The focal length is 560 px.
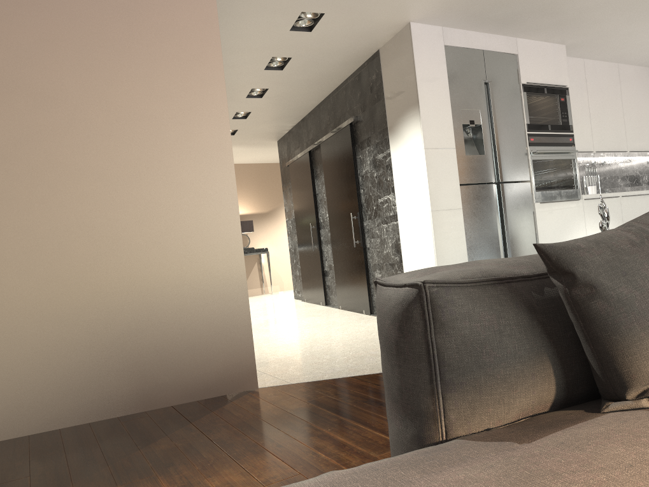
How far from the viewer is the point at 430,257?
4553 millimetres

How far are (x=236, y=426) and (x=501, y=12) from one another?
12.2ft

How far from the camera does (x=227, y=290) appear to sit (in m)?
3.26

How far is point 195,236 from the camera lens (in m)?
3.22

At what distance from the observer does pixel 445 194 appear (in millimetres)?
4538

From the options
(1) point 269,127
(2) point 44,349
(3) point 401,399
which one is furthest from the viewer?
(1) point 269,127

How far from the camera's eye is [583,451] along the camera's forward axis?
792 mm

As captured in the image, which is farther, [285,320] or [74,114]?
[285,320]

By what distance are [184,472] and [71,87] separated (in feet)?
6.76

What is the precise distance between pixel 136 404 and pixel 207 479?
1220 mm

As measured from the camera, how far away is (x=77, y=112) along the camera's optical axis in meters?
3.07

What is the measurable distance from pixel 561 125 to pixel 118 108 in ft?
13.3

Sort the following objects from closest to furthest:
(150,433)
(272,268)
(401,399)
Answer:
1. (401,399)
2. (150,433)
3. (272,268)

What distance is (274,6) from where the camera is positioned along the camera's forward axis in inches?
159

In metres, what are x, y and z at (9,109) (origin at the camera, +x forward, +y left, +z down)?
(2.98, 1.56, -0.67)

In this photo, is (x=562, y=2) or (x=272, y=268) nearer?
(x=562, y=2)

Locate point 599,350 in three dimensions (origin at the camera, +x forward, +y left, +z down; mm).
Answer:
(971, -496, 195)

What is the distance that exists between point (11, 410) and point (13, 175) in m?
1.15

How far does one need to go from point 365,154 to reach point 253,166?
18.4 ft

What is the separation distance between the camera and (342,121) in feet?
20.1

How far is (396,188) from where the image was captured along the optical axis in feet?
16.5

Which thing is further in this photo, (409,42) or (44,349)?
(409,42)

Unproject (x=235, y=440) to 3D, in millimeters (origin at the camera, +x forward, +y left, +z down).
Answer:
(2406, 369, 824)
